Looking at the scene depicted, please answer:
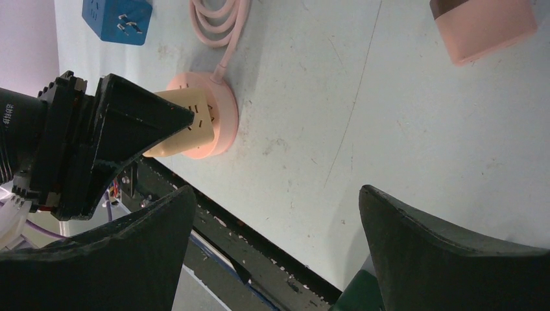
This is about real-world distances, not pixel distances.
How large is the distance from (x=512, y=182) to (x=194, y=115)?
0.254m

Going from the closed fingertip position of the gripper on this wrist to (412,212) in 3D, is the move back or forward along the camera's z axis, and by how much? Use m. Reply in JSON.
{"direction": "back", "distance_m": 0.049}

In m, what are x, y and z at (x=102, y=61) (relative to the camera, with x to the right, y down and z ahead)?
(-0.311, -0.168, 0.490)

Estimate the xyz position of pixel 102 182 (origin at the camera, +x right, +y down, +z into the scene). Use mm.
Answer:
(-121, 18, 191)

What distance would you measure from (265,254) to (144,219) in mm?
255

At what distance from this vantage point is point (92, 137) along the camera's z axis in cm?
18.6

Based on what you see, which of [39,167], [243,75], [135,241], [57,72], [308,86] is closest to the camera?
[135,241]

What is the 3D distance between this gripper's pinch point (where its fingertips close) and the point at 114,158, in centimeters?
12.8

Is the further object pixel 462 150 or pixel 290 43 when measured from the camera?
pixel 290 43

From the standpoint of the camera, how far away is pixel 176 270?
121 millimetres

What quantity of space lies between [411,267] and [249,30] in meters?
0.266

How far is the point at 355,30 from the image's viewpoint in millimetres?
223

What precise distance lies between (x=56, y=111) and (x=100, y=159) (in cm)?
3.9

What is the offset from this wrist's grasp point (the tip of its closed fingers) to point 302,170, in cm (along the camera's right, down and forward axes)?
(2.6, -0.4, 12.8)

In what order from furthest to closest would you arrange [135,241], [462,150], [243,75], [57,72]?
1. [57,72]
2. [243,75]
3. [462,150]
4. [135,241]

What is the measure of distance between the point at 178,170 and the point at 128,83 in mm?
223

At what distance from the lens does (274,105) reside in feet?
0.932

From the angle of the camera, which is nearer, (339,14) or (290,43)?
(339,14)

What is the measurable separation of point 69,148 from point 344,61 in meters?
0.216

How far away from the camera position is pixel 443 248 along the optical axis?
7.1cm

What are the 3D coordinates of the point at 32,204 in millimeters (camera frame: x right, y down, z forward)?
(-160, 32, 180)

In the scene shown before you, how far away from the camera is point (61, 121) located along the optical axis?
0.592ft

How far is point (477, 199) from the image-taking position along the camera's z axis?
0.194 meters

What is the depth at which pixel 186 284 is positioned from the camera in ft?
1.472

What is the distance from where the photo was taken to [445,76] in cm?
19.2

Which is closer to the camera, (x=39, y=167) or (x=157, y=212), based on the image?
(x=157, y=212)

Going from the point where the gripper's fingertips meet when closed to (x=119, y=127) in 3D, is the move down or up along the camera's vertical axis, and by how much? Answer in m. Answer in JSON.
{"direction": "up", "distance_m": 0.039}
